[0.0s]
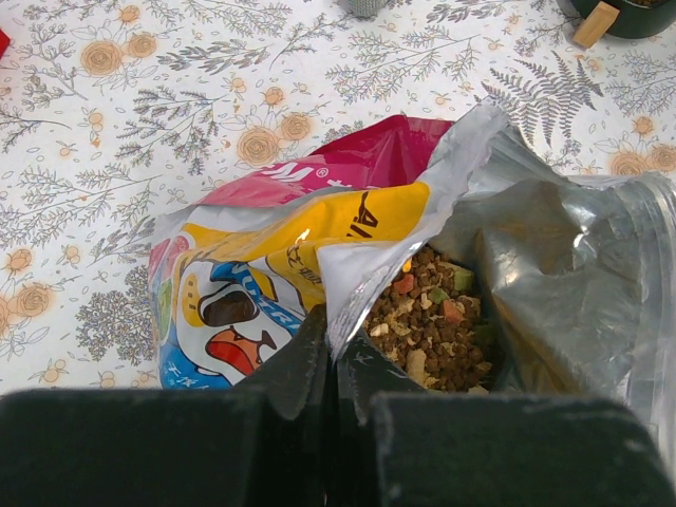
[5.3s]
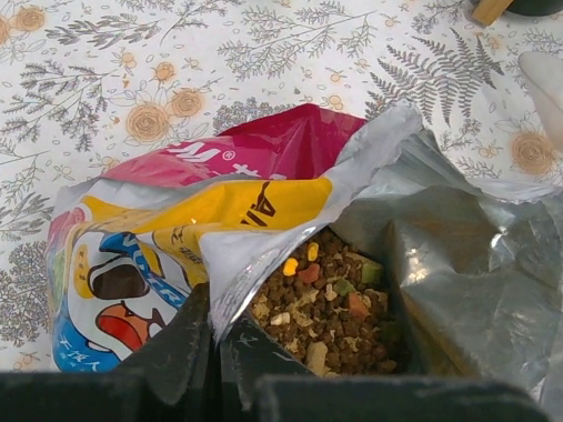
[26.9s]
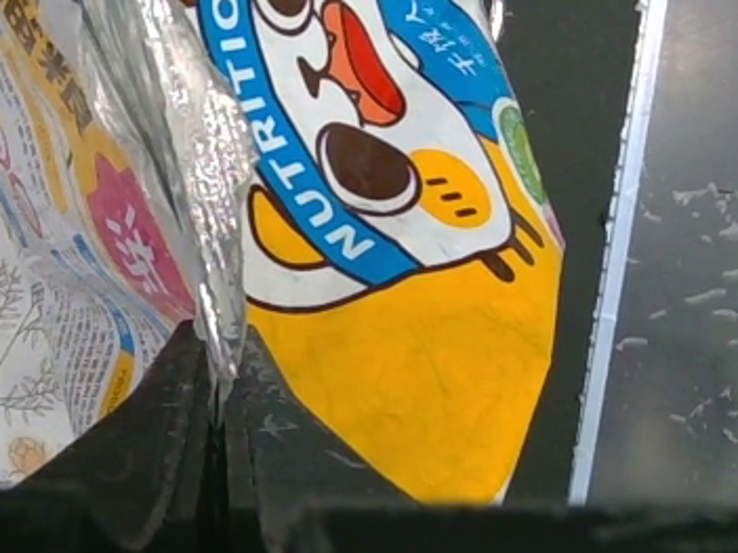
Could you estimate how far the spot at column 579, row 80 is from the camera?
385mm
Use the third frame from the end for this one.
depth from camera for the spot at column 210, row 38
458mm
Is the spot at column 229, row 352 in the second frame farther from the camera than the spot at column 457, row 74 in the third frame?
No
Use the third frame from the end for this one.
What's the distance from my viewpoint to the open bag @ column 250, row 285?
157mm
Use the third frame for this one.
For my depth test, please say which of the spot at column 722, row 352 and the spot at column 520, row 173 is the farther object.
The spot at column 722, row 352
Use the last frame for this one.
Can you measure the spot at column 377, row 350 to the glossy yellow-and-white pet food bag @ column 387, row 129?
54mm
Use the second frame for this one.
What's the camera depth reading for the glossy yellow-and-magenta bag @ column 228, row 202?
154mm
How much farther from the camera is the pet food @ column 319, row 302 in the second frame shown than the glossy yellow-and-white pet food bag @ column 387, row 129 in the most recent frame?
100mm
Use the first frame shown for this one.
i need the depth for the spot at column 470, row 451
31mm
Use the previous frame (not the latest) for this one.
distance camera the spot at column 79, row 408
30mm
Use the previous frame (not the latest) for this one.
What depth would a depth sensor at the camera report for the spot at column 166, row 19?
469mm
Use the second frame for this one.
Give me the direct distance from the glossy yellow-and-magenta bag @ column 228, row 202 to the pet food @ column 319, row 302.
167mm
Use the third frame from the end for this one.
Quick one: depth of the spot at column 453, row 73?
462mm
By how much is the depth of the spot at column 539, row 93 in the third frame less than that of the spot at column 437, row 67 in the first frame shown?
78mm
